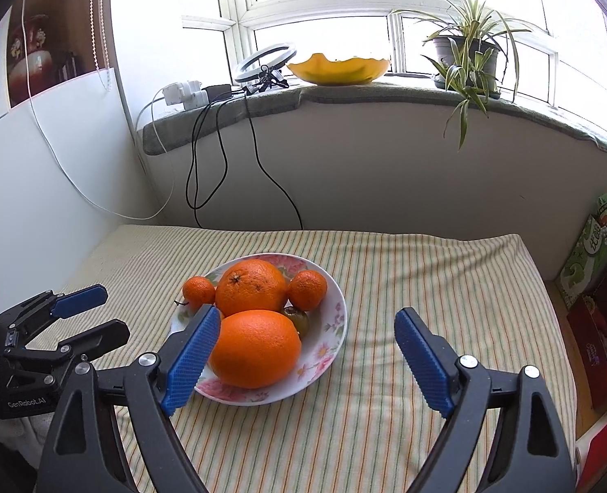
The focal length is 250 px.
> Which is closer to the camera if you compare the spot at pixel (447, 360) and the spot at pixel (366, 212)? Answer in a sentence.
The spot at pixel (447, 360) is closer to the camera.
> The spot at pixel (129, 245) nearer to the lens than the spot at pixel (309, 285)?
no
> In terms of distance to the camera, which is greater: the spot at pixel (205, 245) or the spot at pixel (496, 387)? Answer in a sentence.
That's the spot at pixel (205, 245).
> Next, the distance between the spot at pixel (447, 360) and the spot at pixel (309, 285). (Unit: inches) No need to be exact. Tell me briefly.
About 6 inches.
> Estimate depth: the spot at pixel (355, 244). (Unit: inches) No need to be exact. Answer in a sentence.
The depth is 13 inches.
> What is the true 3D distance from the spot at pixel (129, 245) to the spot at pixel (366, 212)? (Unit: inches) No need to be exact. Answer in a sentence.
It comes to 19 inches.
